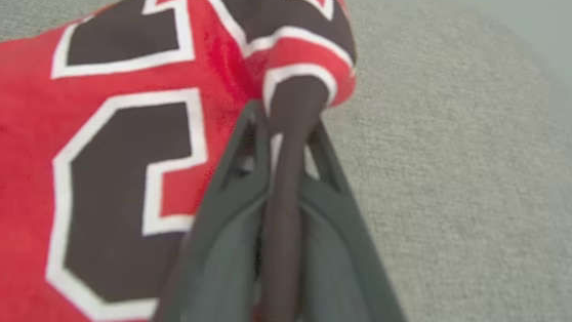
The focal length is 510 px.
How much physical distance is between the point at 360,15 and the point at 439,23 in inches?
2.01

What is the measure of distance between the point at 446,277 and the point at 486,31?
6.79 inches

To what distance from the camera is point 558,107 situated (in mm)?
258

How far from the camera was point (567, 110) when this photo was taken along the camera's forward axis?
259 mm

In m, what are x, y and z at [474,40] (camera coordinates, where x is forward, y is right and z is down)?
(0.275, 0.106, -0.068)

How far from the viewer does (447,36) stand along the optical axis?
26.8 cm

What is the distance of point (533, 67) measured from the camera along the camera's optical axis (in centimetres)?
27.6

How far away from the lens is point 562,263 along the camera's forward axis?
193 mm

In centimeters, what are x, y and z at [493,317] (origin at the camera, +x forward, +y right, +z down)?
(17.0, 6.8, 5.0)

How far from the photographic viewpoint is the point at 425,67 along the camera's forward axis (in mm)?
243

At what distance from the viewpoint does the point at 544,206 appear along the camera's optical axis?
0.684ft

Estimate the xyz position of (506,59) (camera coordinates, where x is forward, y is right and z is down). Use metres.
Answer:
(0.272, 0.123, -0.056)

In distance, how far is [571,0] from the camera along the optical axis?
605mm

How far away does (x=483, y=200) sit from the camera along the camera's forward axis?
0.200 meters
